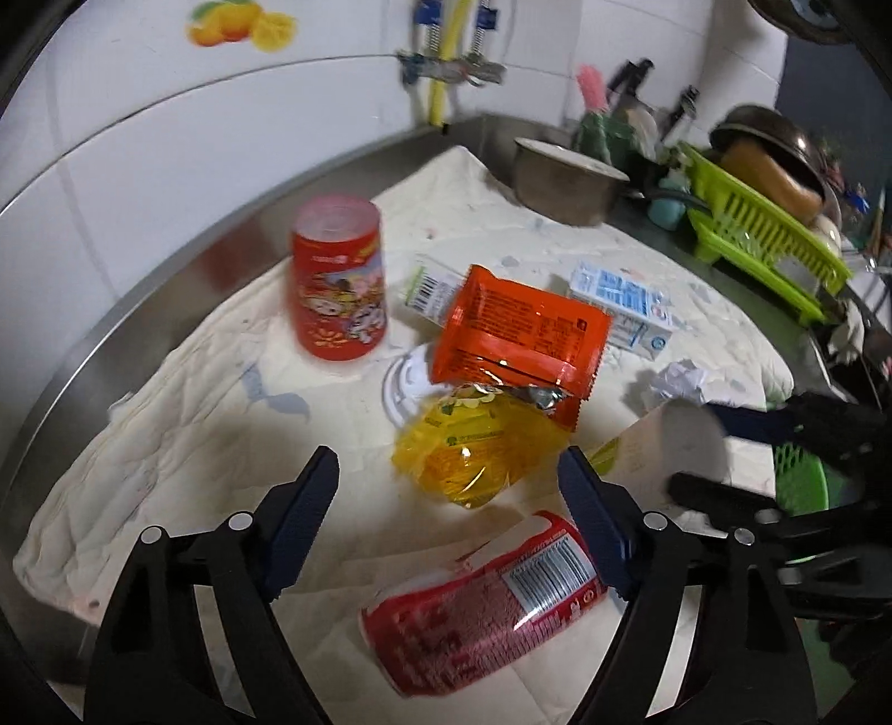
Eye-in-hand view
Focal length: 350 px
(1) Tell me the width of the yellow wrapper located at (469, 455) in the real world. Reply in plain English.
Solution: In reality, the yellow wrapper located at (469, 455) is 0.077 metres wide.
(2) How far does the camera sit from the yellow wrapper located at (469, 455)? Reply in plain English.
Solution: The yellow wrapper located at (469, 455) is at a depth of 0.185 metres.
